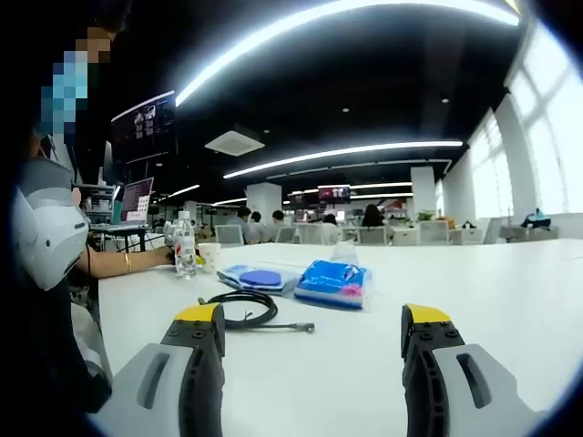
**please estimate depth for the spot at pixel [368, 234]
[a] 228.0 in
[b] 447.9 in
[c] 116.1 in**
c

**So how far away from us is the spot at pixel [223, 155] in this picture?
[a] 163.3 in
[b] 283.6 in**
a

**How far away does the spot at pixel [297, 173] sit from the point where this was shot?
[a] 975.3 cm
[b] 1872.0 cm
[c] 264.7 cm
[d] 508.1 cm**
d

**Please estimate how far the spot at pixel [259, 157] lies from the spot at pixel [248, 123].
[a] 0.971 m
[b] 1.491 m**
b

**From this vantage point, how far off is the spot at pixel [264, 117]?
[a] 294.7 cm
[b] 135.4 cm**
a

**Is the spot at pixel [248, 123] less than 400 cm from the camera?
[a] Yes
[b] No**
a

